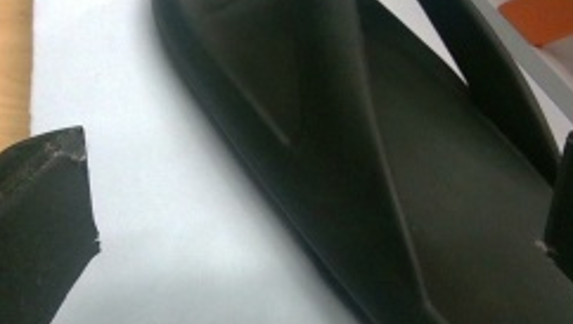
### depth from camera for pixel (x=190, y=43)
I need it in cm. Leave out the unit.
20.8

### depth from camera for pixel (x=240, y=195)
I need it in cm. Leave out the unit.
18.6

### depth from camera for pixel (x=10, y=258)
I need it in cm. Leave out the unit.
6.8

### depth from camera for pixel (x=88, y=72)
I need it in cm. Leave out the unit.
21.0

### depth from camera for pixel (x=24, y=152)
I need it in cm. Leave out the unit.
8.0

